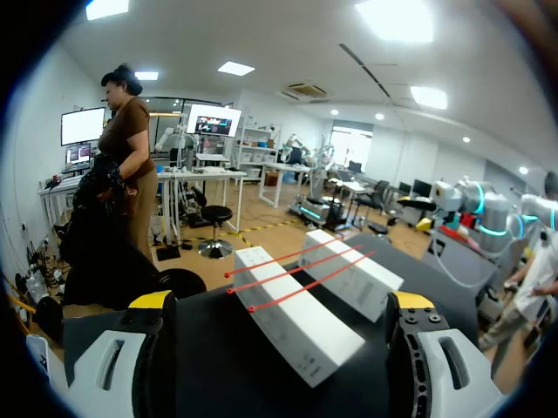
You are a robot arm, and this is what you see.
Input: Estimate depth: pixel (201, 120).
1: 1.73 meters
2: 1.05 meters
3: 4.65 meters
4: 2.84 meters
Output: 1: 1.73 meters
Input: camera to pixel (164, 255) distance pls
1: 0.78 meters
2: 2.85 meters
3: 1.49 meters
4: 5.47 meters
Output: 3: 1.49 meters
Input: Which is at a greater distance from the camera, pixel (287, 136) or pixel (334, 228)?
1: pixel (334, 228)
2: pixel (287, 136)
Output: 2: pixel (287, 136)
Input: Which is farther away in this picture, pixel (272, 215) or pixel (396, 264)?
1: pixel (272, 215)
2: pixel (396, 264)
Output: 1: pixel (272, 215)
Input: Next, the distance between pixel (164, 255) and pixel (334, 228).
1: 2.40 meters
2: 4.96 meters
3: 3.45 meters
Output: 1: 2.40 meters
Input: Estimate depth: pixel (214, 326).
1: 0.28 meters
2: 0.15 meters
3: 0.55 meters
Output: 1: 0.28 meters
